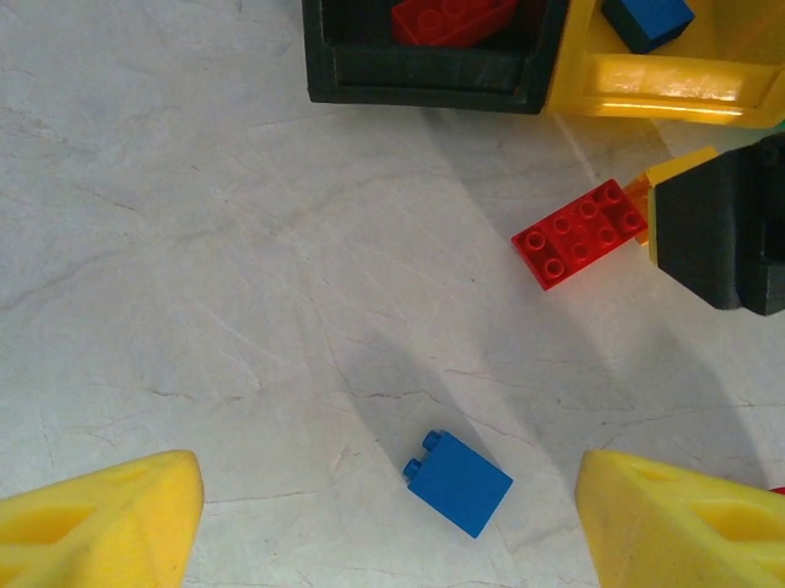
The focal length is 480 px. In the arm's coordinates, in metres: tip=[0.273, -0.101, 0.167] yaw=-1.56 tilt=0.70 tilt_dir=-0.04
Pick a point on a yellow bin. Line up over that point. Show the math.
Yellow bin: pixel (720, 74)
Going straight down, the gripper lands at: (375, 440)
Offset right in the picture: about 0.167 m
Offset up in the picture: about 0.169 m
Picture right, in the arm's axes = (cos(yaw), sin(yaw)) = (cos(-1.56), sin(-1.56)) = (0.011, -1.000)
Picture up, in the arm's axes = (-sin(yaw), cos(yaw)) = (1.000, 0.011)
Move = offset right * picture right + offset up * picture up = 0.167 * (0.011, -1.000) + 0.169 * (1.000, 0.011) = (0.171, -0.165) m
Target = tip + move = (0.273, -0.101) + (0.171, -0.165) = (0.444, -0.266) m
Distance to move = sqrt(0.171^2 + (-0.165)^2) = 0.238 m
Lined up before moving (within 0.02 m)? 0.238 >= 0.02, so no
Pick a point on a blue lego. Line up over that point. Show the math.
Blue lego: pixel (454, 478)
Going straight down, the gripper lands at: (375, 440)
Offset right in the picture: about 0.036 m
Offset up in the picture: about -0.016 m
Picture right, in the arm's axes = (cos(yaw), sin(yaw)) = (cos(-1.56), sin(-1.56)) = (0.011, -1.000)
Picture up, in the arm's axes = (-sin(yaw), cos(yaw)) = (1.000, 0.011)
Move = offset right * picture right + offset up * picture up = 0.036 * (0.011, -1.000) + (-0.016) * (1.000, 0.011) = (-0.016, -0.036) m
Target = tip + move = (0.273, -0.101) + (-0.016, -0.036) = (0.257, -0.137) m
Distance to move = sqrt((-0.016)^2 + (-0.036)^2) = 0.039 m
Lined up before moving (within 0.02 m)? 0.039 >= 0.02, so no
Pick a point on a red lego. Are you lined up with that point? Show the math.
Red lego: pixel (595, 223)
Going straight down, the gripper lands at: (375, 440)
Offset right in the picture: about 0.111 m
Offset up in the picture: about 0.104 m
Picture right, in the arm's axes = (cos(yaw), sin(yaw)) = (cos(-1.56), sin(-1.56)) = (0.011, -1.000)
Picture up, in the arm's axes = (-sin(yaw), cos(yaw)) = (1.000, 0.011)
Move = offset right * picture right + offset up * picture up = 0.111 * (0.011, -1.000) + 0.104 * (1.000, 0.011) = (0.105, -0.110) m
Target = tip + move = (0.273, -0.101) + (0.105, -0.110) = (0.378, -0.211) m
Distance to move = sqrt(0.105^2 + (-0.110)^2) = 0.152 m
Lined up (within 0.02 m)? 0.152 >= 0.02, so no
